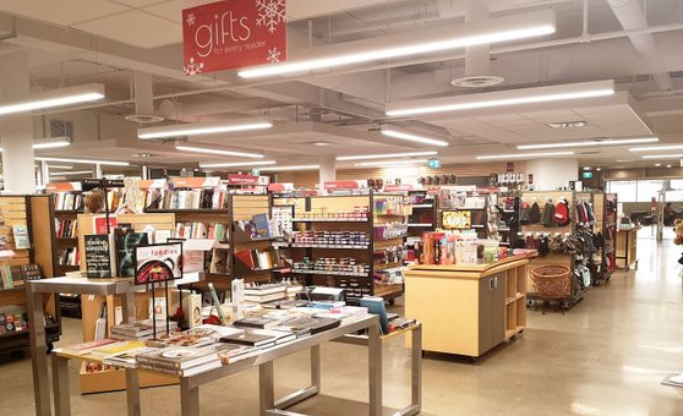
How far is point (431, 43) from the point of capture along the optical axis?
5.37 m

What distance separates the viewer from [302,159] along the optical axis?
61.9 feet

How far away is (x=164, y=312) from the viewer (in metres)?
4.83

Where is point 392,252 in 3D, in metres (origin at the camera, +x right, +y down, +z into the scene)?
(0.85, 0.74, 9.16)

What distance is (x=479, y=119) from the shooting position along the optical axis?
10.2 m

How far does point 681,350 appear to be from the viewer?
6.23m

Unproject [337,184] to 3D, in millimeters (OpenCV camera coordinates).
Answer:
(-85, -476, 10941)

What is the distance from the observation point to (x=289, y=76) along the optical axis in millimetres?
8667

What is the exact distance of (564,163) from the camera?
19379 millimetres

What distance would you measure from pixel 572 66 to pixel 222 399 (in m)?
8.33

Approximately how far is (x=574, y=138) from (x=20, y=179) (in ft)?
38.5

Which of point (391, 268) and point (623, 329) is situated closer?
point (623, 329)

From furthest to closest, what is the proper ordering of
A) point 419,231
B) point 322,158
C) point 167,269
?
point 322,158, point 419,231, point 167,269

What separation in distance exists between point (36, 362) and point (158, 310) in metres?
1.65

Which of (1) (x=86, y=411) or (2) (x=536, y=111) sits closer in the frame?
(1) (x=86, y=411)

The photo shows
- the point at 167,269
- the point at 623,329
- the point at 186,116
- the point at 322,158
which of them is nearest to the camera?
the point at 167,269

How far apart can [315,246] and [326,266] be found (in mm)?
361

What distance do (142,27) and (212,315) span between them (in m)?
3.30

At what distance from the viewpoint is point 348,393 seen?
16.4 feet

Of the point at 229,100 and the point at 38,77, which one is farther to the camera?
the point at 229,100

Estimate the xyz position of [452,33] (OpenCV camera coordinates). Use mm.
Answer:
(1054, -1660, 5218)

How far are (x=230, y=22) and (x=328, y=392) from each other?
133 inches

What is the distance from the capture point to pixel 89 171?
2014 cm
